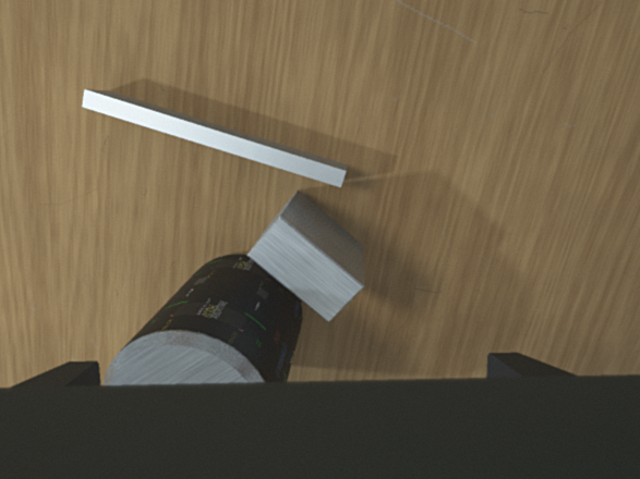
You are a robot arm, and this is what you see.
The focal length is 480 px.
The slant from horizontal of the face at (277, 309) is 90 deg.
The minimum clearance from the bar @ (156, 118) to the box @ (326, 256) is 12mm.
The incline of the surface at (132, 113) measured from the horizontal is 0 deg.
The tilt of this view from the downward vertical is 16 deg.
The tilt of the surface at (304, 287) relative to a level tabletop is 0 deg.
